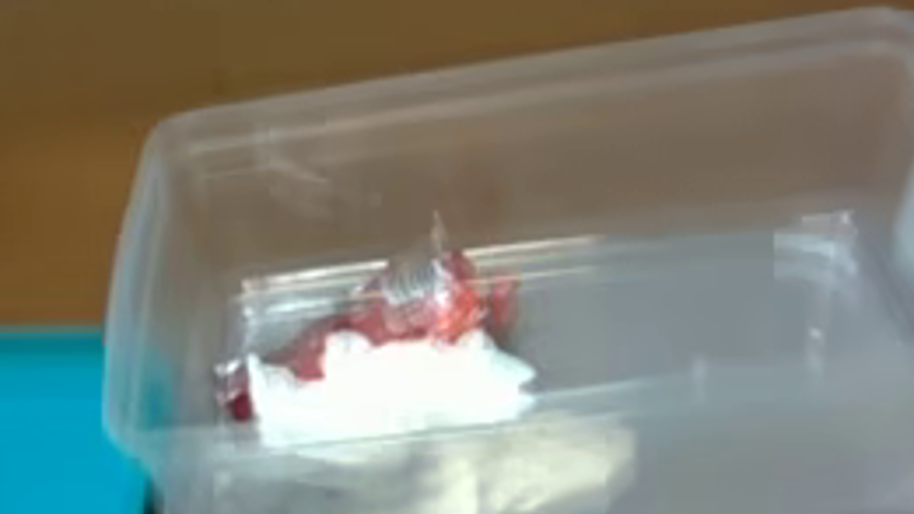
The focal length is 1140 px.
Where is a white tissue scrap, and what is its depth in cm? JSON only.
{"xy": [400, 386], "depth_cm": 44.6}
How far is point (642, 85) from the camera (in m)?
0.463
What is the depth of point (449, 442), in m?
0.367
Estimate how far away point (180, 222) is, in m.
0.487
